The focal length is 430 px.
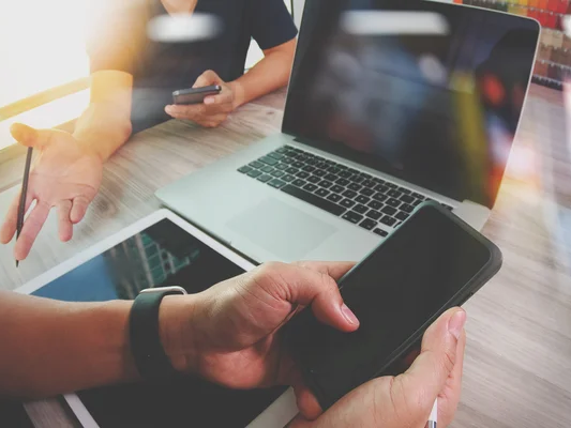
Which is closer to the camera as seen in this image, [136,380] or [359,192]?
[136,380]

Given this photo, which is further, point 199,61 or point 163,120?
point 199,61

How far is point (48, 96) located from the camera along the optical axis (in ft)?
2.80

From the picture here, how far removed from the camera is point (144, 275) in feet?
1.83

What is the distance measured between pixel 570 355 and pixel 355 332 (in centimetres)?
23

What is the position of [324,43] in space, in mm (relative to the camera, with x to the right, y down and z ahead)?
(66, -294, 730)

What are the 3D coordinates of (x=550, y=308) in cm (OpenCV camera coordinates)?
(30, 11, 48)

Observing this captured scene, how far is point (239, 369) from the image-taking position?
1.49 feet

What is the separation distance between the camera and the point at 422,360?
36cm

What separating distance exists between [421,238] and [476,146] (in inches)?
9.2

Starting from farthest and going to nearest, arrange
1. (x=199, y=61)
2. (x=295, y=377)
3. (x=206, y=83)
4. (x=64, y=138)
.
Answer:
(x=199, y=61) → (x=206, y=83) → (x=64, y=138) → (x=295, y=377)

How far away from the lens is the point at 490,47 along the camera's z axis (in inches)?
22.2

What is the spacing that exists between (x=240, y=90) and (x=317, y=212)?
47 cm

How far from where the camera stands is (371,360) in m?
0.39

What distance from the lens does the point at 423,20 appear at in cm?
62

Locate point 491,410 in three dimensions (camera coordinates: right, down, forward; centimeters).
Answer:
(19, 19, 40)

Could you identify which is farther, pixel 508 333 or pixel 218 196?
pixel 218 196

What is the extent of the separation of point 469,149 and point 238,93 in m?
0.54

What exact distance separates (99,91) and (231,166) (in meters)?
0.47

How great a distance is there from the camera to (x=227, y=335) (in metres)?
0.44

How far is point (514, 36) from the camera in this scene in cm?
54

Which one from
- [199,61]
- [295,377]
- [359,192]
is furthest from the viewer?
[199,61]

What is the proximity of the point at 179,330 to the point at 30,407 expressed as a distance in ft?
0.52
